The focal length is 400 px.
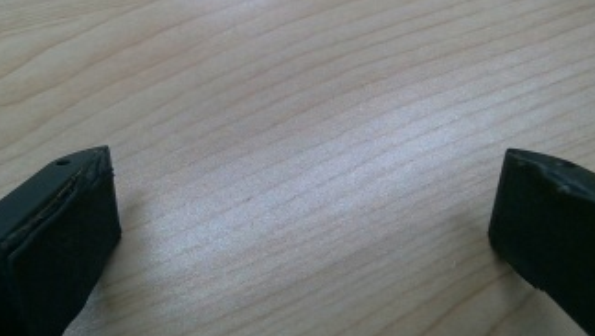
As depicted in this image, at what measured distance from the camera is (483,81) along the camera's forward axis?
119 mm

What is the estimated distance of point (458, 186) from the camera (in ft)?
0.343

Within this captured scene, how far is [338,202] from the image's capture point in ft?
0.329

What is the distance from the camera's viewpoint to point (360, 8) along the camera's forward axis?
12.7 cm

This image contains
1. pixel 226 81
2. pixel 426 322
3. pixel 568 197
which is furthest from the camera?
pixel 226 81

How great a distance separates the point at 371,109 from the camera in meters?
0.112

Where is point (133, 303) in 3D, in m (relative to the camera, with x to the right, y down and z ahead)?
(-0.037, 0.030, 0.087)

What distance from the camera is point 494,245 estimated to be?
9.8 cm

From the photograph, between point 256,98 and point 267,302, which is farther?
point 256,98

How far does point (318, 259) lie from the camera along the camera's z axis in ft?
0.309

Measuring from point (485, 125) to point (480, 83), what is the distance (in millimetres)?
14

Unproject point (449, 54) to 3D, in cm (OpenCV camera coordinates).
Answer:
(4.5, -3.4, 12.2)

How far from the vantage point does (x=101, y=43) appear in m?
0.115

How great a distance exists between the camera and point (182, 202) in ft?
0.318

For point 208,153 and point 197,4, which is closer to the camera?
point 208,153

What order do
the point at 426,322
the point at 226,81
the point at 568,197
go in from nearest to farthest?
the point at 568,197 < the point at 426,322 < the point at 226,81

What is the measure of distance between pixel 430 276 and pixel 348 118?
0.147 feet

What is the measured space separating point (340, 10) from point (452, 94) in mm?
43

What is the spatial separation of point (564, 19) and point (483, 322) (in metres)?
0.099

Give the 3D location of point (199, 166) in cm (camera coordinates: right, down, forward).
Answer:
(-2.6, -0.1, 10.1)

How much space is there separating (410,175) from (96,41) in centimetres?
9.9

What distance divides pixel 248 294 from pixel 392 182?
45mm

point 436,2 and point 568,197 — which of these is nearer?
point 568,197
